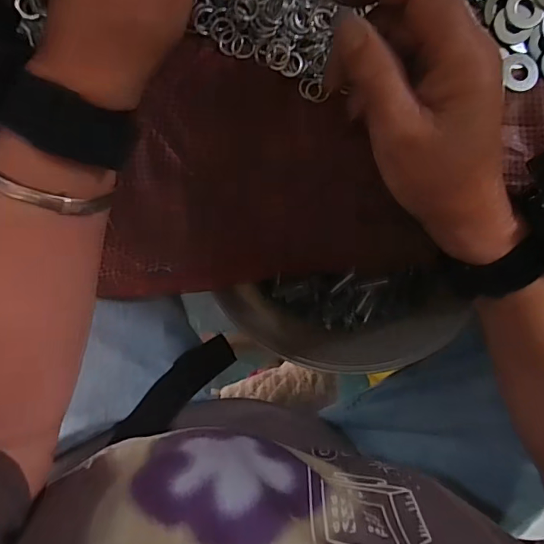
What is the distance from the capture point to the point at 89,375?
373 mm

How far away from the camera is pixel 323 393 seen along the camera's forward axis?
506 mm

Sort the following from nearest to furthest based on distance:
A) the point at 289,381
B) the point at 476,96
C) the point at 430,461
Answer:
the point at 476,96 < the point at 430,461 < the point at 289,381

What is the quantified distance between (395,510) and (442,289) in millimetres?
255

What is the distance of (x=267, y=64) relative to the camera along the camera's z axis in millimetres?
244

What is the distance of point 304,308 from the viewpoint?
0.51 metres

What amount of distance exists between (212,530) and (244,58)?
0.24 m

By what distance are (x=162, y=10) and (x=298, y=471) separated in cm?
23.6

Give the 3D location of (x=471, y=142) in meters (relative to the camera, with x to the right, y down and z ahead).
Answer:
(0.082, -0.053, 0.174)

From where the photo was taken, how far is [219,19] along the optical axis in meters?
0.24

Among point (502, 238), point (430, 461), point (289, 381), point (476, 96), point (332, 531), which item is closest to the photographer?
point (476, 96)

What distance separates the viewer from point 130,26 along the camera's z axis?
17.2cm

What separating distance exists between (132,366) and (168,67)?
0.24 m

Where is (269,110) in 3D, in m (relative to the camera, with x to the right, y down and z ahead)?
(-0.001, -0.094, 0.253)

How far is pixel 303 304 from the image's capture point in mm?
512

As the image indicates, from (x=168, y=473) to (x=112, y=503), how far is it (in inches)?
1.04

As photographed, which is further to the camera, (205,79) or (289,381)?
(289,381)

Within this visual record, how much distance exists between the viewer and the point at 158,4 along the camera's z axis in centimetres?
17.2

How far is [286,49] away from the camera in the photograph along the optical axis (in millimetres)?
240

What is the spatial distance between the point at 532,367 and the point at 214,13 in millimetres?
264

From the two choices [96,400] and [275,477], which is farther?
[96,400]

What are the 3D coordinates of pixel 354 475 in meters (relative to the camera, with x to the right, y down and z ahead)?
(0.050, 0.115, 0.278)
